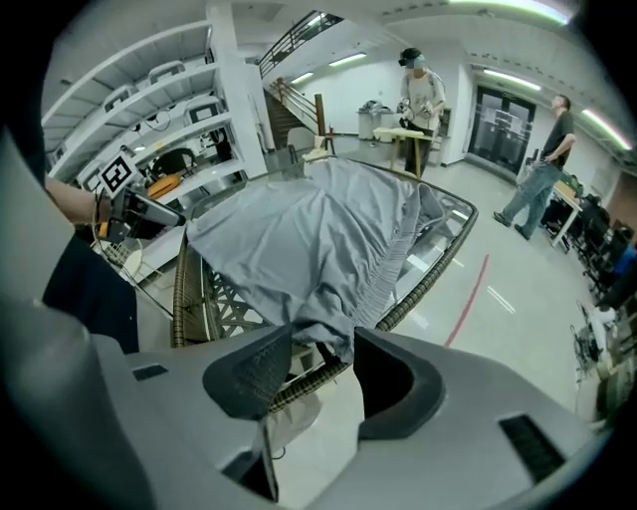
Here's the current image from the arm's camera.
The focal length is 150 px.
Please report the distance between the lens and the pants at (298, 239). Give it in meters. Roughly is fine. Number only.
0.23

How far apart, point to point, are the spot at (222, 204) and the spot at (319, 248)? Give it in meters. Roughly is fine. Number only.
0.36

Need depth of the spot at (222, 204) from the camera. Give it in meters. Roughly is fine. Number only.
0.38

What is the depth value of the spot at (352, 216)? Give it in meters. Roughly is fine. Number only.
0.25

Depth estimate for the spot at (319, 248), please. Give it in meters. Roughly is fine. Number only.
0.20

Can you estimate how far the spot at (352, 216) is from the pants at (298, 239)? Give it in meters. Roughly is fine. Number only.
0.10

Estimate the camera's range to the spot at (395, 143). Give it in meters. Roughly is fine. Number only.
1.21

